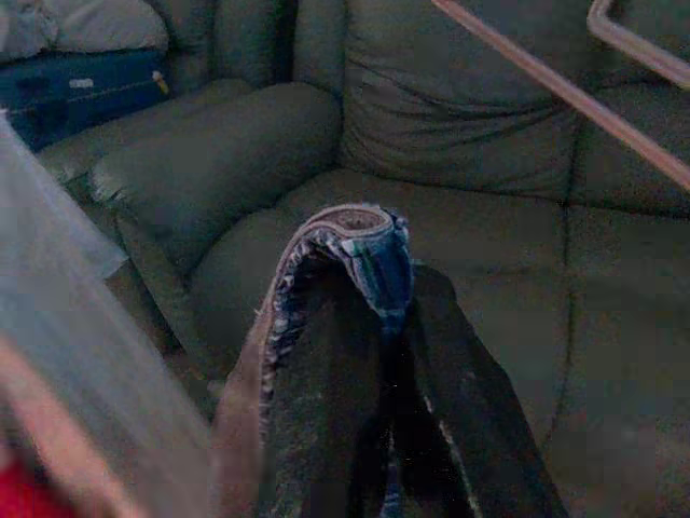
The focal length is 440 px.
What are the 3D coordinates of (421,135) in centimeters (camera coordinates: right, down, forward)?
(15.0, -24.4, 86.6)

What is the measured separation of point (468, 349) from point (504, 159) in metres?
0.856

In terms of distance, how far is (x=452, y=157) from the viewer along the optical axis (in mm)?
860

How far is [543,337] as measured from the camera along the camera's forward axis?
0.513 metres

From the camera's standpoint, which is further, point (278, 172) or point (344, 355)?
point (278, 172)

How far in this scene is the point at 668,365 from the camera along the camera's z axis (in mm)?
476

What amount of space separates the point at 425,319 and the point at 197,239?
650 millimetres

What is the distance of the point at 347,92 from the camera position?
3.051ft

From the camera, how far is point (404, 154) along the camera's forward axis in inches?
34.66

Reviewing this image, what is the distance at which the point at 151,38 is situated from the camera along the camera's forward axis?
100.6 centimetres

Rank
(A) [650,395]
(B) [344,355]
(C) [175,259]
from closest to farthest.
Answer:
(B) [344,355] < (A) [650,395] < (C) [175,259]

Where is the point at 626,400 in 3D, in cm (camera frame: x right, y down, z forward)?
(30.6, 15.5, 46.9)

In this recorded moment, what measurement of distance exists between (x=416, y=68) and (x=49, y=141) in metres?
0.736

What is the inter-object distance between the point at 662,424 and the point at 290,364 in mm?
547

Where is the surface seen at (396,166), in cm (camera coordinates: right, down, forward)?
(10.3, -18.6, 89.0)

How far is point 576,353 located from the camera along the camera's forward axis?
0.494m

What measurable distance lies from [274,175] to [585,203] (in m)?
0.593

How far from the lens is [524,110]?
32.73 inches

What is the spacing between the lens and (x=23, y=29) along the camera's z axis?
2.602ft

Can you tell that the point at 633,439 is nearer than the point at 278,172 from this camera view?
Yes

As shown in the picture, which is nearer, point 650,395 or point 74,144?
point 650,395

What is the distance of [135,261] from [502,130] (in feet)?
2.326

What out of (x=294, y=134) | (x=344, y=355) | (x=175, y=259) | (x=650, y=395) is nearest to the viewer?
(x=344, y=355)
